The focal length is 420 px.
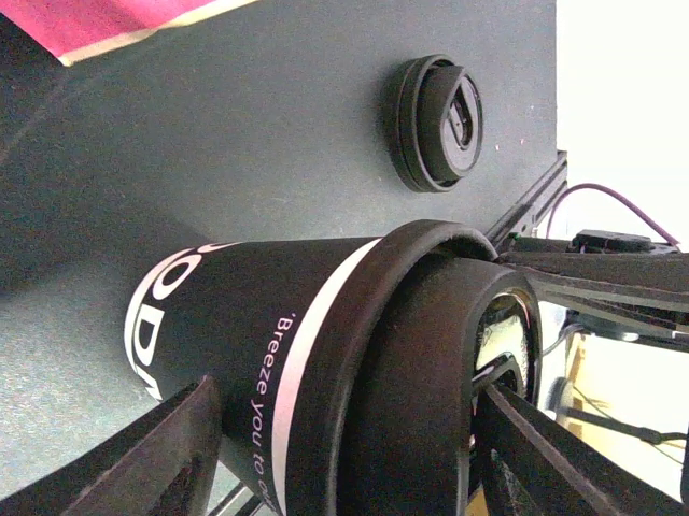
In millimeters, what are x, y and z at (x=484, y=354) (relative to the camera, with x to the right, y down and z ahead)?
(30, 20, 91)

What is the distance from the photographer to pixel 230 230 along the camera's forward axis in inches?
7.08

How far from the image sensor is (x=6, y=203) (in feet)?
0.391

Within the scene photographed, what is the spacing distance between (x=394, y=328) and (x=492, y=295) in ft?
0.074

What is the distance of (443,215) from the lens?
1.094 ft

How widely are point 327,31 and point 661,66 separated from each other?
542 mm

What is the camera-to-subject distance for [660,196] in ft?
1.966

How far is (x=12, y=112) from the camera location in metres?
0.118

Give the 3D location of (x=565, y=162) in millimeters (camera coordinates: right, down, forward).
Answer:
(332, -148, 633)

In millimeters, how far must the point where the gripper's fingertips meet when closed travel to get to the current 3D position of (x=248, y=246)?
56

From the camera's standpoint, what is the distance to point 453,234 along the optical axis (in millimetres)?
95

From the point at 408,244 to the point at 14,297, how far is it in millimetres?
117

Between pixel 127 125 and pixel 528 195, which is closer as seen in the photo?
pixel 127 125

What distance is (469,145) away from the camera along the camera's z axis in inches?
11.23

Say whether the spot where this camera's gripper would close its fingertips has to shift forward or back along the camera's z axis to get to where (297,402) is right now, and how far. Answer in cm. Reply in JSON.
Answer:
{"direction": "back", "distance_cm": 1.9}

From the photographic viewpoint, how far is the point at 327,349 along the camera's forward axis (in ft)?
0.247

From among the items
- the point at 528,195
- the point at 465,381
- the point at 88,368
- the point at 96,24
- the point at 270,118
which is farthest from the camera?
the point at 528,195

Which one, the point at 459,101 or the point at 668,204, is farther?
the point at 668,204

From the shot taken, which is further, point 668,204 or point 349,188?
point 668,204

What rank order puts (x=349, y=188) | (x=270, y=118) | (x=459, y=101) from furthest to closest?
(x=459, y=101)
(x=349, y=188)
(x=270, y=118)

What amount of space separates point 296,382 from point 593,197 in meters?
0.708

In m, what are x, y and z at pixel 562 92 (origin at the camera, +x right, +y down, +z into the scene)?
(0.318, -0.247, 0.613)

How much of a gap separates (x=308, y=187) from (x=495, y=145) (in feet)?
0.865

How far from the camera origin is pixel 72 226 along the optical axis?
132 millimetres

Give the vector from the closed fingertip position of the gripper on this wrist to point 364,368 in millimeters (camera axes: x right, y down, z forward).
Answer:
(3, -14, -19)

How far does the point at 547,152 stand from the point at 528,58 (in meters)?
0.141

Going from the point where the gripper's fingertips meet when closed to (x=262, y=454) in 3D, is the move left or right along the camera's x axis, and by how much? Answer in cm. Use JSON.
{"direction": "left", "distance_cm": 1.7}
